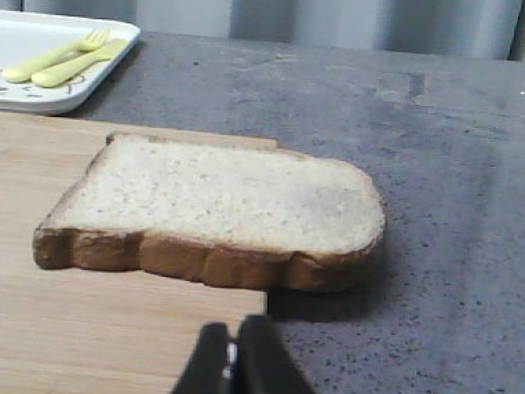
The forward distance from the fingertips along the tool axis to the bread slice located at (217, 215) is 16.0 centimetres.
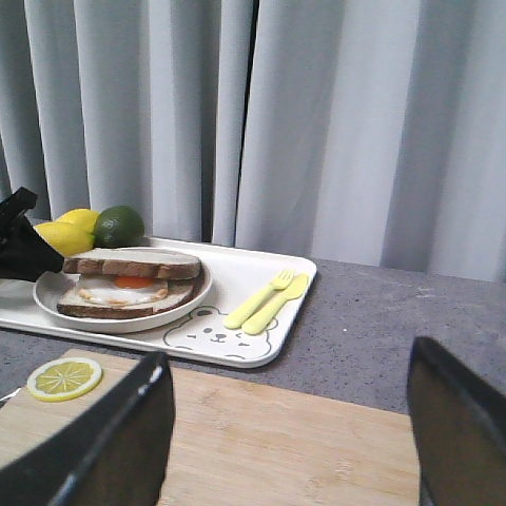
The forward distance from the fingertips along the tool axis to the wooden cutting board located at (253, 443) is 21.4 centimetres.
